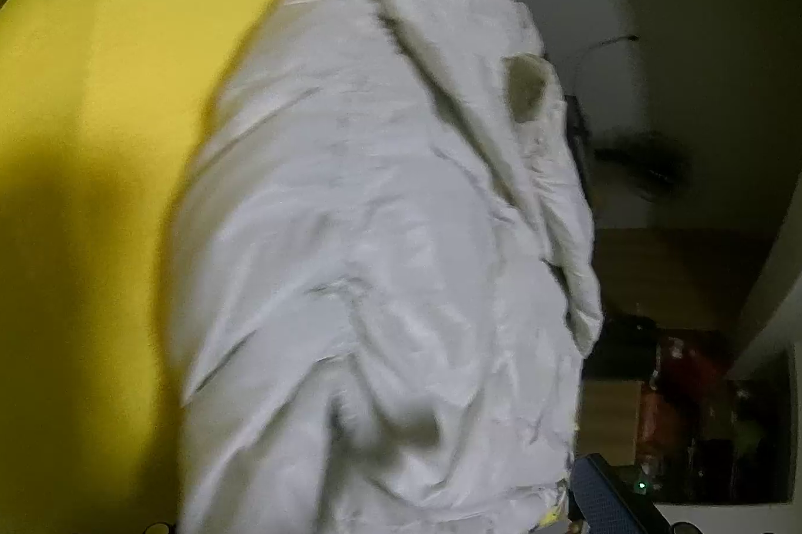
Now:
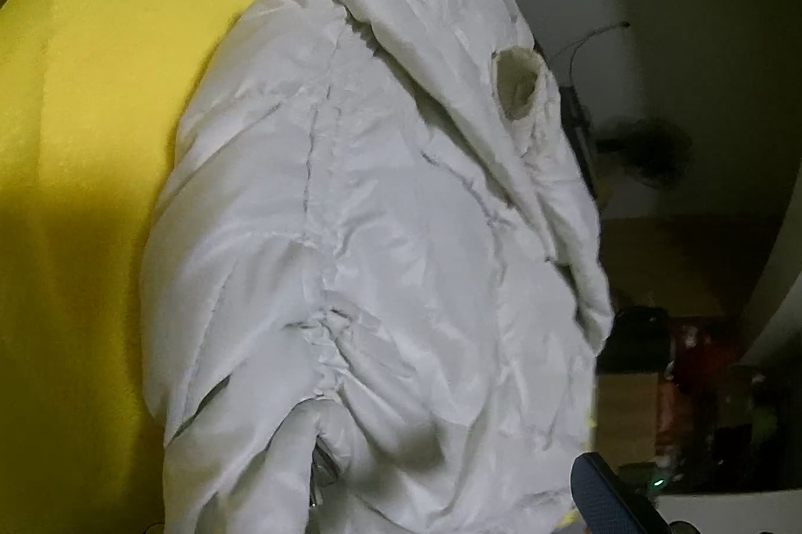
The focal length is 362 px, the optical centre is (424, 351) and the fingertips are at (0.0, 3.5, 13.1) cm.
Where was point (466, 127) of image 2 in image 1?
[477, 126]
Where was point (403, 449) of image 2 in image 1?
[404, 422]
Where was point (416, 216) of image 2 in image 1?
[428, 204]
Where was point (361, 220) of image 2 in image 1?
[382, 202]
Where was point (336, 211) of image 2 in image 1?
[361, 191]
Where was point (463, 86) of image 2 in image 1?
[478, 87]
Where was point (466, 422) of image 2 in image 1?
[462, 404]
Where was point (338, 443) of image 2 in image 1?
[347, 406]
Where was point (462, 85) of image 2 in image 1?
[477, 86]
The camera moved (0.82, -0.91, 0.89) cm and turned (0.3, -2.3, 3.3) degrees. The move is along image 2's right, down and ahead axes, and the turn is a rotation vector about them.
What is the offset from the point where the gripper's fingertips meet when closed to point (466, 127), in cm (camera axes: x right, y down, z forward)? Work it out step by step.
Match in image 1: (477, 126)
Lens distortion: large, but it has little effect on this depth
Without the rotation = (477, 126) rotated by (-0.3, 2.3, -3.3) degrees = (479, 124)
Disparity in x = 479 - 466 = 13 px
Pixels from centre = 479 - 424 = 55 px
Depth = (focal length × move right - pixels from centre × move ahead) / disparity = (362 × 0.82 - 55 × 0.89) / 13 = (296.84 - 48.95) / 13 = 247.89 / 13 = 19.1 cm
Right of the camera ≈ 2.6 cm
Down from the camera ≈ -13.8 cm
Offset = (right, down, depth) - fingertips = (2.6, -13.8, 19.1) - (0.0, 3.5, 13.1) = (2.6, -17.3, 6.0) cm
Between the fingers? no
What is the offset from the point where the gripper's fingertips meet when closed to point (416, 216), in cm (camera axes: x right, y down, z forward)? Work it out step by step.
Match in image 1: (428, 204)
Lens distortion: small
Without the rotation = (428, 204) rotated by (-0.3, 2.3, -3.3) degrees = (434, 206)
Disparity in x = 434 - 416 = 18 px
Pixels from centre = 434 - 424 = 10 px
Depth = (focal length × move right - pixels from centre × move ahead) / disparity = (362 × 0.82 - 10 × 0.89) / 18 = (296.84 - 8.9) / 18 = 287.94 / 18 = 16.0 cm
Right of the camera ≈ -0.4 cm
Down from the camera ≈ -6.3 cm
Offset = (right, down, depth) - fingertips = (-0.4, -6.3, 16.0) - (0.0, 3.5, 13.1) = (-0.4, -9.8, 2.9) cm
Between the fingers? no
